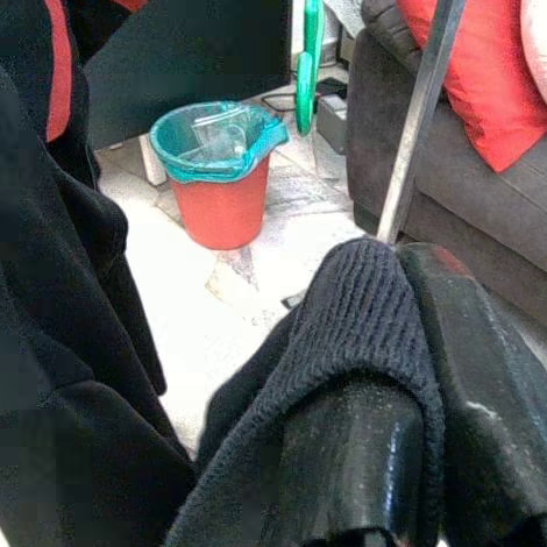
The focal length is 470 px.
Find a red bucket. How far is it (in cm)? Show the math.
Pixel: (221, 214)
Edge pixels: (182, 217), (265, 199)
Size in pixels = sqrt((265 - 182)**2 + (217 - 199)**2) = 85 px
Actual size ~ 19.1 cm
Depth = focal length * actual size / size in pixels = 470 * 19.1 / 85 = 105.6 cm
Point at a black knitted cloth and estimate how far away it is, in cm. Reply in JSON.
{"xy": [356, 320], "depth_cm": 6.3}
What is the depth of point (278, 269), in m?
1.041
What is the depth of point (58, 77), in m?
0.240
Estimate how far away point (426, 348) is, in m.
0.063
